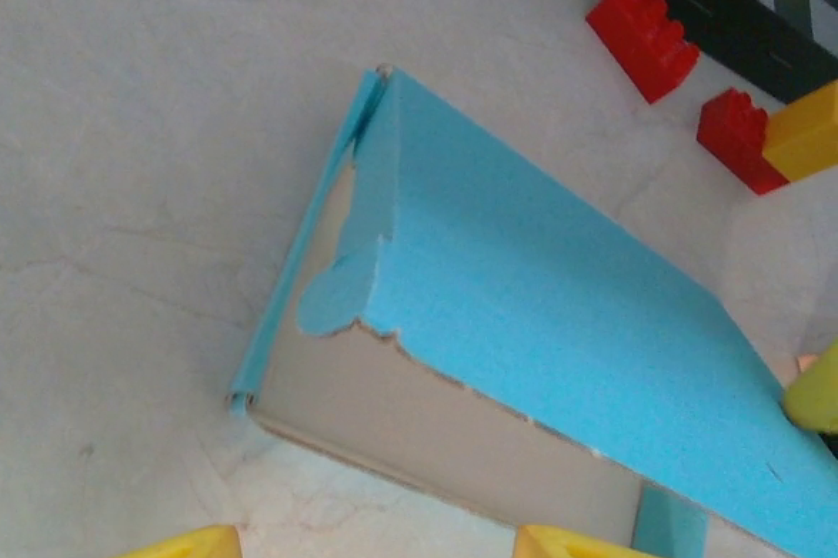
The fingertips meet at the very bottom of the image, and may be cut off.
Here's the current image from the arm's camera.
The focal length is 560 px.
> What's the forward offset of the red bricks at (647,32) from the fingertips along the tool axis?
around 28.3cm
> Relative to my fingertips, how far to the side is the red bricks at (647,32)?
right 15.2cm
